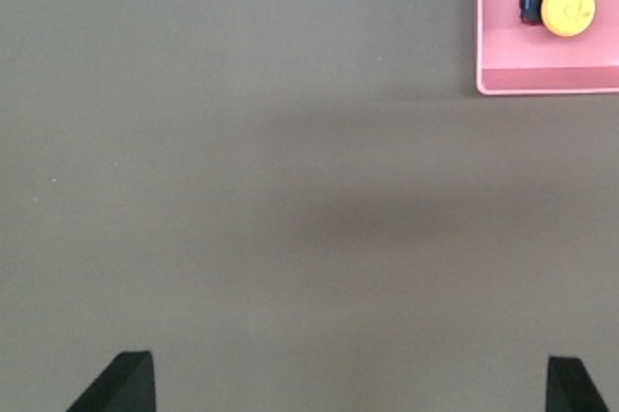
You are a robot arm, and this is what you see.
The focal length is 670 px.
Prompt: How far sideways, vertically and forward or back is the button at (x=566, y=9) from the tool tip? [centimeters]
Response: 13 cm right, 11 cm up, 32 cm forward

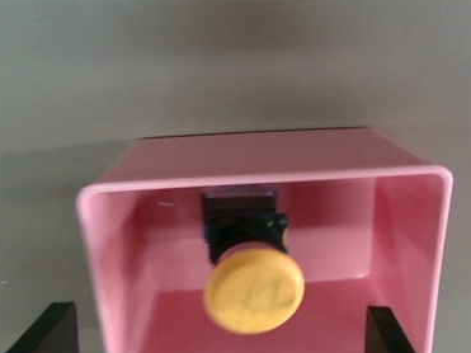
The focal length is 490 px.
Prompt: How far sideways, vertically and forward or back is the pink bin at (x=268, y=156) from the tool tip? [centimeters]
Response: 2 cm right, 5 cm up, 6 cm forward

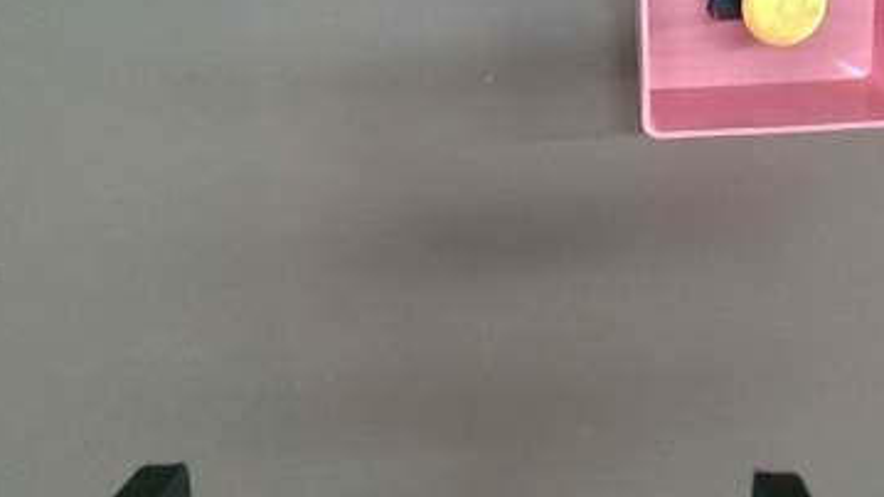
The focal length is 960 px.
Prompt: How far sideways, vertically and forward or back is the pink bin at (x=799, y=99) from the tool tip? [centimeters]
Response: 15 cm right, 5 cm up, 34 cm forward

